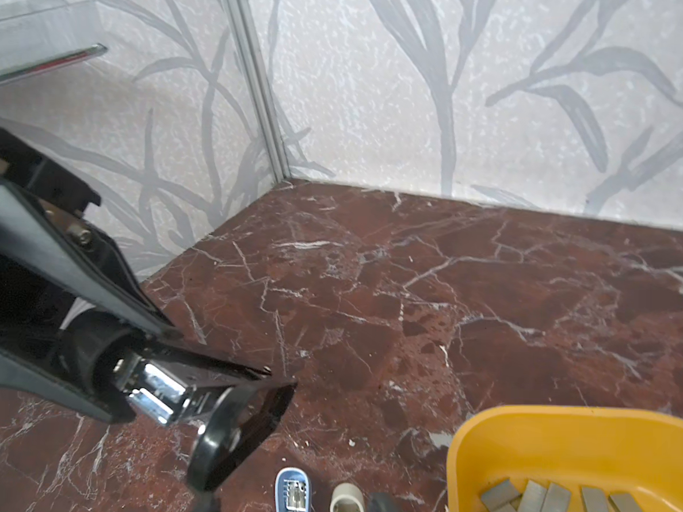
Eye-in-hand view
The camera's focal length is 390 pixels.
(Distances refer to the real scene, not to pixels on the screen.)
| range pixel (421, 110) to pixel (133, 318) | 62 cm |
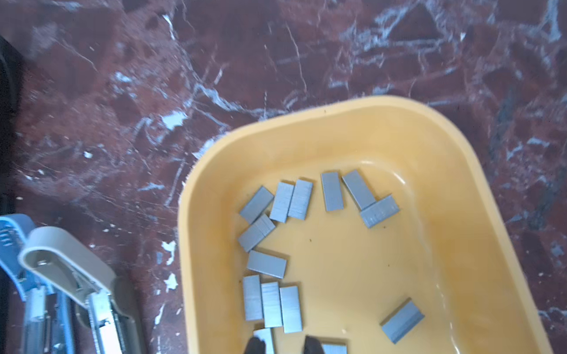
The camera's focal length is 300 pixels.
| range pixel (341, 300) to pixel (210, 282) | 9 cm |
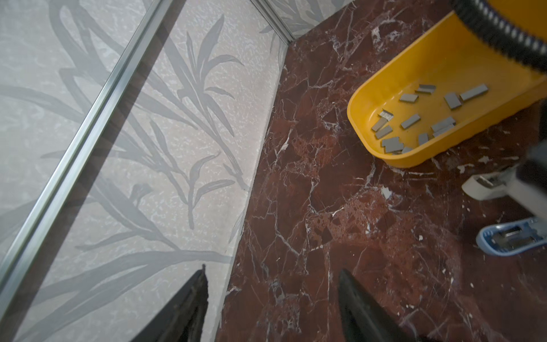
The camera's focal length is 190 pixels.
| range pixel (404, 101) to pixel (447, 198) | 18 cm |
